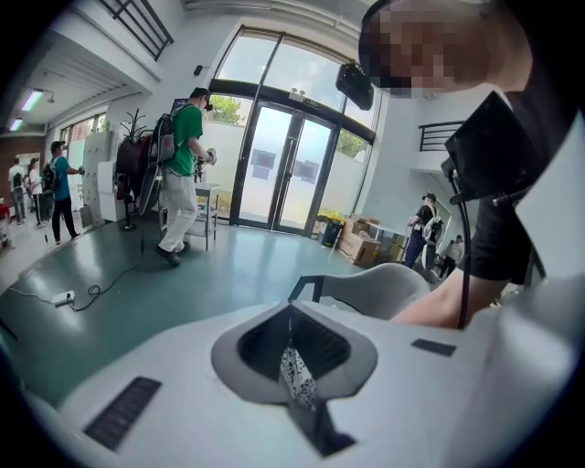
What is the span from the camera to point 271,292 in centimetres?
121.6

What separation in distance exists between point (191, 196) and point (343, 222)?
8.343 feet

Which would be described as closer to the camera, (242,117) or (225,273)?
(225,273)

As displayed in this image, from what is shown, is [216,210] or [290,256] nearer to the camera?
[216,210]

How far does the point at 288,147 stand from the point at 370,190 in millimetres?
1850

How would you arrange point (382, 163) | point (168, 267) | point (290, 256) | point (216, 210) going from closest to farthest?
point (168, 267) < point (216, 210) < point (290, 256) < point (382, 163)

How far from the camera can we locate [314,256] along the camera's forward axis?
216.8 centimetres

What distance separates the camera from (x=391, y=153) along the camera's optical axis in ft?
7.696

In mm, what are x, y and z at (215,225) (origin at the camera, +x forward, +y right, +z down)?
(1780, -1045, -119)

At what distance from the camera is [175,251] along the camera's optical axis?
4.086 ft

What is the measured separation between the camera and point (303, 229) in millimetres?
2909

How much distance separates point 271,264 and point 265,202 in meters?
1.351

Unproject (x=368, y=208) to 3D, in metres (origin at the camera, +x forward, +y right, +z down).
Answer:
(2.708, 1.675, -0.538)

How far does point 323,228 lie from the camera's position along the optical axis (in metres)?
2.747

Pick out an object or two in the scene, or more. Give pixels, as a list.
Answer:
- chair (375,283)

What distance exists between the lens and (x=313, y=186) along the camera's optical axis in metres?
2.621

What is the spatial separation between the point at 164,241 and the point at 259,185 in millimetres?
1802

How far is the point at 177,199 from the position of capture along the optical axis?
104.6cm
